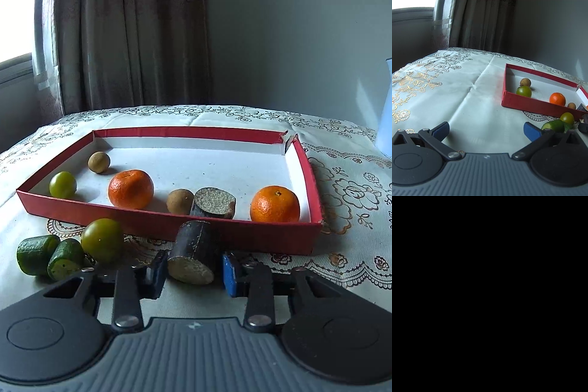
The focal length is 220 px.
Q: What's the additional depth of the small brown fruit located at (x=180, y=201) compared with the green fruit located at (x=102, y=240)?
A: 43mm more distance.
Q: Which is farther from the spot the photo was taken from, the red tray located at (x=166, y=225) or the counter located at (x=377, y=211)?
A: Farther: the counter
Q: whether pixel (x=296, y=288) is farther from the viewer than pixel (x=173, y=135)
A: no
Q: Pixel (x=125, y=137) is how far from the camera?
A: About 344mm from the camera.
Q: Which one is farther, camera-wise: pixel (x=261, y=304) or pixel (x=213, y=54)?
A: Pixel (x=213, y=54) sits farther back.
